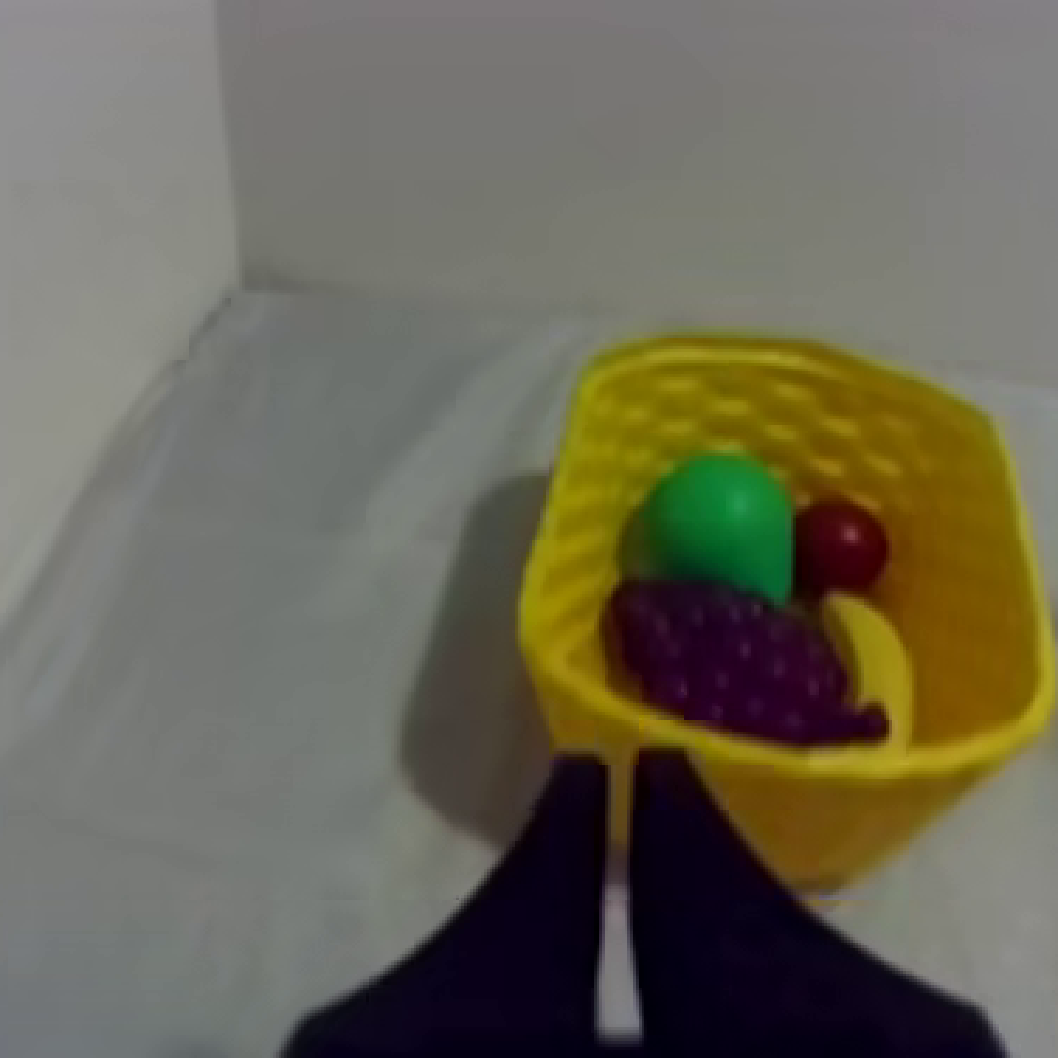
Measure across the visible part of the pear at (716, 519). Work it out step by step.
Real size ≈ 6.7 cm
Edges: (645, 503), (791, 536)
Size in pixels = sqrt((791 - 645)^2 + (536 - 503)^2) = 150 px
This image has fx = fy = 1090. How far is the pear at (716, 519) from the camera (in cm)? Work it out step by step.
Distance from the camera = focal length * real size / size in pixels = 1090 * 6.7 / 150 = 48.7 cm
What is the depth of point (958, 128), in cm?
58.6
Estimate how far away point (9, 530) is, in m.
0.517
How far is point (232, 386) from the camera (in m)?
0.665
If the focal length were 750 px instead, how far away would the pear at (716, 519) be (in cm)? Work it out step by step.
Distance from the camera = focal length * real size / size in pixels = 750 * 6.7 / 150 = 33.5 cm
